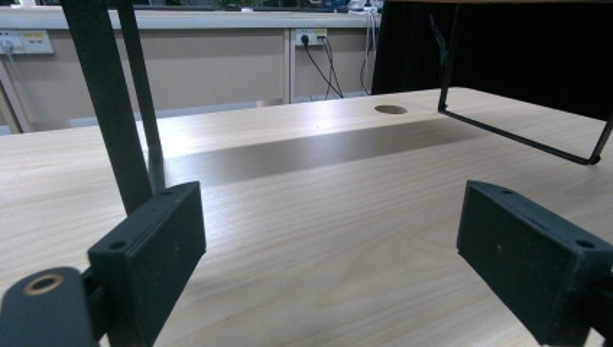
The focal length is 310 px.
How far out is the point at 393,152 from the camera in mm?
368

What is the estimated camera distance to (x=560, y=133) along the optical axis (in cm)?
44.0

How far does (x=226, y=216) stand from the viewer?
0.254 m

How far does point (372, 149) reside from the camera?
37.5 cm

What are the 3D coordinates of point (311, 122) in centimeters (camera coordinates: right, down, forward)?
(1.0, -7.5, 46.0)

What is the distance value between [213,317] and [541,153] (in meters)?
0.412

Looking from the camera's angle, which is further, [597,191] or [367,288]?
[597,191]

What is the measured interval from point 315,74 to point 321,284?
55.84 inches

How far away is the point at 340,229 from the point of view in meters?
0.241

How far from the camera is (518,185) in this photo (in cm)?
30.8

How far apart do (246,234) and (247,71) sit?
4.150ft

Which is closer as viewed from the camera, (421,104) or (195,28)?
(421,104)

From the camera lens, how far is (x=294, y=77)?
1.468m

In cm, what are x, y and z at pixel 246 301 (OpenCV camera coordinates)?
(-3.3, 7.3, 17.8)

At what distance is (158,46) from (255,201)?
1.199 meters

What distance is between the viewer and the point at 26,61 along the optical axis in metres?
1.098

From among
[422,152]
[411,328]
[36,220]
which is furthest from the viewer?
[422,152]

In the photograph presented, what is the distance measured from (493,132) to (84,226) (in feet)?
1.628

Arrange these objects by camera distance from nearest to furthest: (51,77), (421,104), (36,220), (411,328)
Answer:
(411,328), (36,220), (421,104), (51,77)

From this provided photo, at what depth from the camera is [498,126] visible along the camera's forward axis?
46.2 centimetres

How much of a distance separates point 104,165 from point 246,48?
111.6 cm

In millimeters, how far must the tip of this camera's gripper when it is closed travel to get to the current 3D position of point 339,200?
166

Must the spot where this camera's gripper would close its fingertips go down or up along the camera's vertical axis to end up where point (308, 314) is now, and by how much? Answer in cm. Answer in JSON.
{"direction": "down", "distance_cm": 7.0}

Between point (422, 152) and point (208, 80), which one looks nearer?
point (422, 152)

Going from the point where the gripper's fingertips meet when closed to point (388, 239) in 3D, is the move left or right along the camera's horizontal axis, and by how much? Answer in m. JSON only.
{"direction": "right", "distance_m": 0.051}

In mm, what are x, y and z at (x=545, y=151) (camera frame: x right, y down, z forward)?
(301, -28, 388)

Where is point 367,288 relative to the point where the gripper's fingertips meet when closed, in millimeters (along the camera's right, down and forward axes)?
(27, 62, 75)
